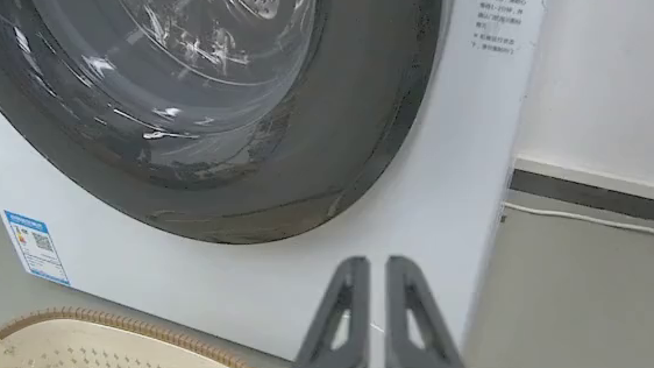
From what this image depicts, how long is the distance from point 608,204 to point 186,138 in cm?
74.3

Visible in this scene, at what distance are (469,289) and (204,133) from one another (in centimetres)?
28.0

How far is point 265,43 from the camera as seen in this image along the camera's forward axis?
1.684 feet

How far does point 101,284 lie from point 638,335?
2.371 feet

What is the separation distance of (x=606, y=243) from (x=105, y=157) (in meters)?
0.763

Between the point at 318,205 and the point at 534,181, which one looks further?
the point at 534,181

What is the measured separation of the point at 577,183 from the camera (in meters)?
0.959

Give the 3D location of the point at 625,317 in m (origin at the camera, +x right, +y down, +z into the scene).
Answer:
(0.426, 0.189, 0.775)

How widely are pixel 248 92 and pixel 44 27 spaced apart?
20.2cm

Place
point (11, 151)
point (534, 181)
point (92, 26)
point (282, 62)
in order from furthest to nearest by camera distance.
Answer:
point (534, 181)
point (11, 151)
point (92, 26)
point (282, 62)

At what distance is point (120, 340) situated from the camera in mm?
582

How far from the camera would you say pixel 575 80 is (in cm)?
88.4

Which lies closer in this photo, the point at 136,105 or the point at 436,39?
the point at 436,39

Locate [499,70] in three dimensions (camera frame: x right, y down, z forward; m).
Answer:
(0.119, -0.078, 0.396)

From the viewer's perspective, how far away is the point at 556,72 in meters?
0.891

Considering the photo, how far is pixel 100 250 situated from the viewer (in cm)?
70.2

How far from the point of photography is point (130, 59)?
58.5 centimetres

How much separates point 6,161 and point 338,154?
0.450 meters

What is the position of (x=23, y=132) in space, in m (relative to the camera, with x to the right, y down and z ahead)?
(-0.298, -0.050, 0.586)

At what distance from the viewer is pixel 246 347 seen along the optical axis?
720 mm

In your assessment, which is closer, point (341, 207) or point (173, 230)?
point (341, 207)

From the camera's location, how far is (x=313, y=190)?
1.508 feet

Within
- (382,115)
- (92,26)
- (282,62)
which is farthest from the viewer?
(92,26)
